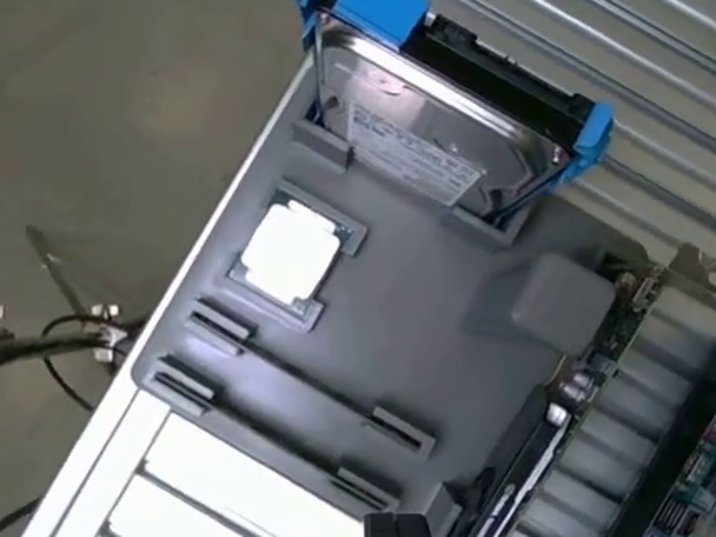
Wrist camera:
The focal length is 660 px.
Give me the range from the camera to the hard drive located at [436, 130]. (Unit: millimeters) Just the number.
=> 249
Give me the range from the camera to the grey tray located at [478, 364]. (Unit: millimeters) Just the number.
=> 355
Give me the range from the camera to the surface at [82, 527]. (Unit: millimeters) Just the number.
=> 353
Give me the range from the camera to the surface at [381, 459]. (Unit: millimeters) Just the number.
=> 349
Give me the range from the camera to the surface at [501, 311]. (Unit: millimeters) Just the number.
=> 248
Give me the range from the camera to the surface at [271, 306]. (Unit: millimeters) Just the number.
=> 347
